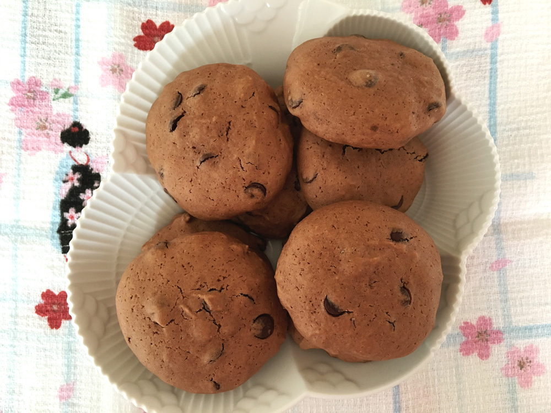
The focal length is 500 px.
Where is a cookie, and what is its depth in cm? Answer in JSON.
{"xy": [200, 311], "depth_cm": 18.3}
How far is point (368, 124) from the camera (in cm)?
17.4
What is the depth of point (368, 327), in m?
0.175
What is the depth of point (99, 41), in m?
0.244
